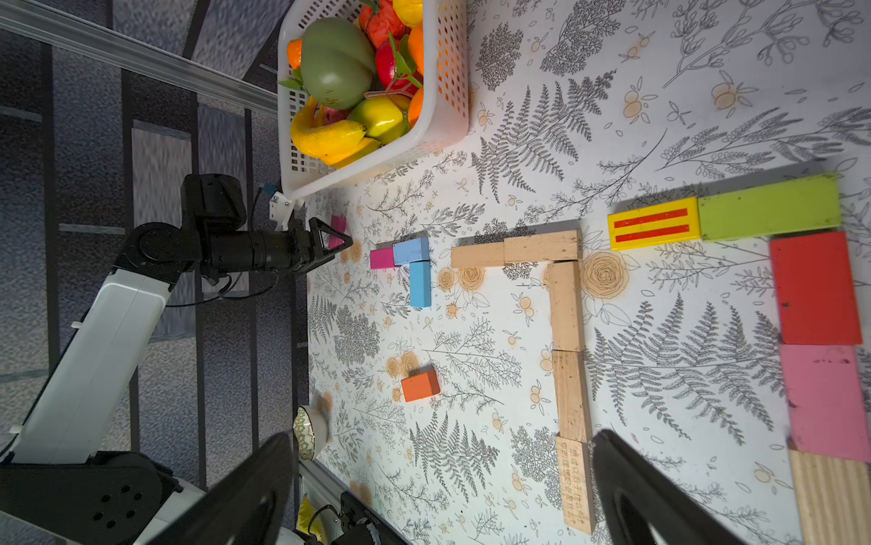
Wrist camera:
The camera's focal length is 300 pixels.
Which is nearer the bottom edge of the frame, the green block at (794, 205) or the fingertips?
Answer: The fingertips are closer to the bottom edge than the green block at (794, 205).
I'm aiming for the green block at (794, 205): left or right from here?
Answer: Right, as far as I can tell.
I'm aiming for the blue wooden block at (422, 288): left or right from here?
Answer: Left, as far as I can tell.
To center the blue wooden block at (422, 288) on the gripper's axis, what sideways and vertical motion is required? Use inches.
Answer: Go 1.1 inches left and 4.4 inches down.
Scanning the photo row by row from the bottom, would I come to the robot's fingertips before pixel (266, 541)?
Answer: Nope.
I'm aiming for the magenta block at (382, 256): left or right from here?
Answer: Left, as far as I can tell.
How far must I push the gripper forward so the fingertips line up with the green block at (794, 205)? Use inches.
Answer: 4.8 inches or so.
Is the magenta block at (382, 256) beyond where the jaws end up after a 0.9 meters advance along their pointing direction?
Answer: nope
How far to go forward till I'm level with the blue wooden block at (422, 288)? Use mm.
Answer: Around 299 millimeters to go.
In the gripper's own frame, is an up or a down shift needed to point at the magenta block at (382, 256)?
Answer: The gripper should go down.
